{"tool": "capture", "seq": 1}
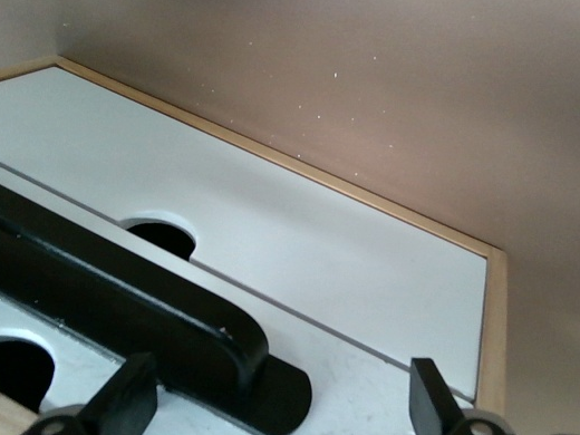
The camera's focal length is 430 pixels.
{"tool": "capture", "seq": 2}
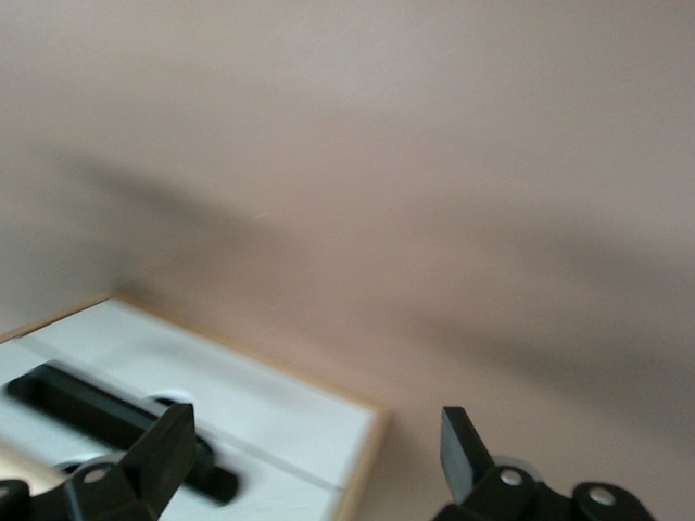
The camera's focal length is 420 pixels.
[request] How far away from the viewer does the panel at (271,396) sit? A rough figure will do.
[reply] About 39cm.
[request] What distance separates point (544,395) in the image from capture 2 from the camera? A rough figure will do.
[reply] About 36cm.
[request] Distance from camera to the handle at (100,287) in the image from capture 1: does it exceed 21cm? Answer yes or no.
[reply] No.
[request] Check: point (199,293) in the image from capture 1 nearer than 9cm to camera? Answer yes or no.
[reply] No.
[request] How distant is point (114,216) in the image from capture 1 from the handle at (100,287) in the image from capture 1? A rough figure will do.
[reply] About 6cm.
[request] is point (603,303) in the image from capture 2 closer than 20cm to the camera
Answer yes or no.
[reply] No.
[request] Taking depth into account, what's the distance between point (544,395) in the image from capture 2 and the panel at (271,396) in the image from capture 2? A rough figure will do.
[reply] About 24cm.
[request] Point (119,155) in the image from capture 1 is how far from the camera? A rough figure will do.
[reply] About 25cm.
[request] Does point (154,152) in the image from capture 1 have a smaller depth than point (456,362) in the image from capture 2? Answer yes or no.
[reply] Yes.
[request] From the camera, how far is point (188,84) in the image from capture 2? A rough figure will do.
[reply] About 38cm.
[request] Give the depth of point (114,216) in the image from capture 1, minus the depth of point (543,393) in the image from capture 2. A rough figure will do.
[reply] -15cm.
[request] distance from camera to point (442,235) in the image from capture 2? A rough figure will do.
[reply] About 35cm.
